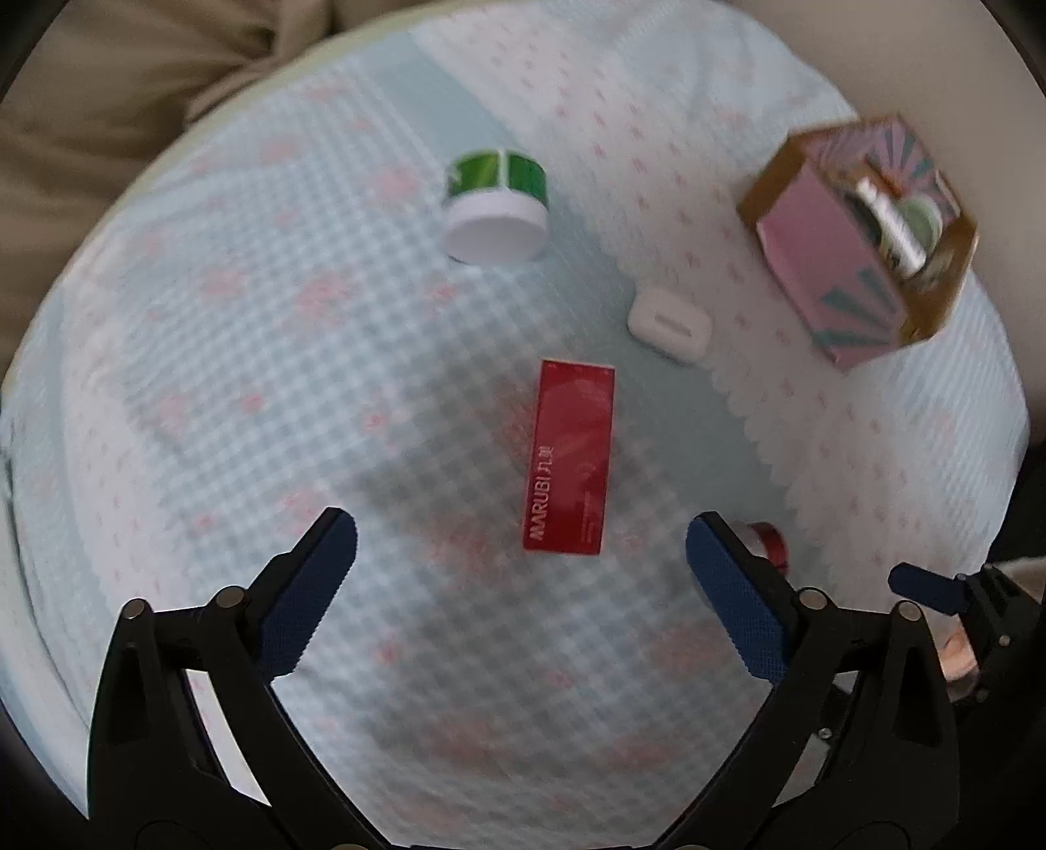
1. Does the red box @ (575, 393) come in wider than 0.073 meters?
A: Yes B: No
B
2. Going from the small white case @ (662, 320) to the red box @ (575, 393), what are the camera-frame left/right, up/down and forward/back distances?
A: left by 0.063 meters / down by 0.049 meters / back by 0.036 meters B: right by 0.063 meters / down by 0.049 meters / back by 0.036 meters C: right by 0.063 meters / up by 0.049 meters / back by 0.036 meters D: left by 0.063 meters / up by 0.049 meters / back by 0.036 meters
A
